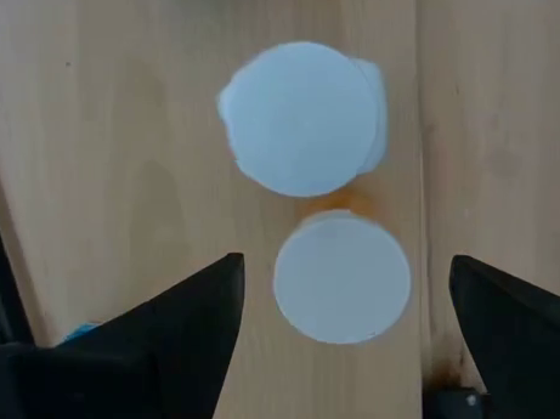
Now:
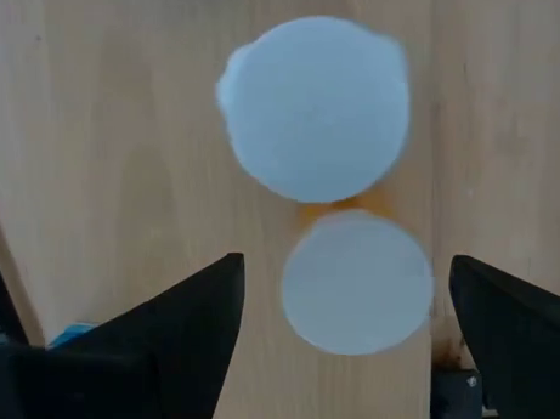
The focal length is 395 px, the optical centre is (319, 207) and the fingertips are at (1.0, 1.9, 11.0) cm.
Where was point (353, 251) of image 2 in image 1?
[338, 245]
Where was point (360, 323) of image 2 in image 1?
[345, 311]
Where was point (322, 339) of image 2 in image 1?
[313, 328]
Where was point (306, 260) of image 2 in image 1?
[296, 253]
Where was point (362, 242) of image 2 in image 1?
[346, 237]
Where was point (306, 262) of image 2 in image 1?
[296, 255]
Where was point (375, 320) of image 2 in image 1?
[359, 309]
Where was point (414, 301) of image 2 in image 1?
[395, 293]
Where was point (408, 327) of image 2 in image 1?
[391, 314]
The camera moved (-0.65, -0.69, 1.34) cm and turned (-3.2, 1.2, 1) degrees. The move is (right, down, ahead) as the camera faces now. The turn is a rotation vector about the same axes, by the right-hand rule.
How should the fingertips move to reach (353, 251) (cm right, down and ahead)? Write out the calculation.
Same point in image 1: (338, 245)
Lens distortion: small
Corrected for the turn = (338, 245) rotated by (3.2, -1.2, -1) degrees = (330, 223)
Parallax in y = 223 − 251 = -28 px
Pixels from centre = 223 − 207 = 16 px
Depth = (focal length × move down − pixels from centre × move ahead) ÷ parallax = (395 × (-0.69) − 16 × 1.34) ÷ (-28) = (-272.55 − 21.44) ÷ (-28) = -293.99 ÷ (-28) = 10.5 cm
Right of the camera = (x − centre x) × depth ÷ focal length = (353 − 319) × 10.5 ÷ 395 = 0.9 cm
Down from the camera = (y − centre y) × depth ÷ focal length = (251 − 207) × 10.5 ÷ 395 = 1.2 cm
Offset = (right, down, depth) − fingertips = (0.9, 1.2, 10.5) − (1.0, 1.9, 11.0) = (-0.1, -0.7, -0.5) cm
Is that point where the fingertips would close? yes
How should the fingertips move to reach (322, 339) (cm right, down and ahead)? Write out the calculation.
Same point in image 1: (313, 328)
Lens distortion: small
Corrected for the turn = (313, 328) rotated by (3.2, -1.2, -1) degrees = (307, 304)
Parallax in y = 304 − 339 = -35 px
Pixels from centre = 304 − 207 = 97 px
Depth = (focal length × move down − pixels from centre × move ahead) ÷ parallax = (395 × (-0.69) − 97 × 1.34) ÷ (-35) = (-272.55 − 129.98) ÷ (-35) = -402.53 ÷ (-35) = 11.5 cm
Right of the camera = (x − centre x) × depth ÷ focal length = (322 − 319) × 11.5 ÷ 395 = 0.1 cm
Down from the camera = (y − centre y) × depth ÷ focal length = (339 − 207) × 11.5 ÷ 395 = 3.8 cm
Offset = (right, down, depth) − fingertips = (0.1, 3.8, 11.5) − (1.0, 1.9, 11.0) = (-0.9, 1.9, 0.5) cm
Is that point where the fingertips would close? no
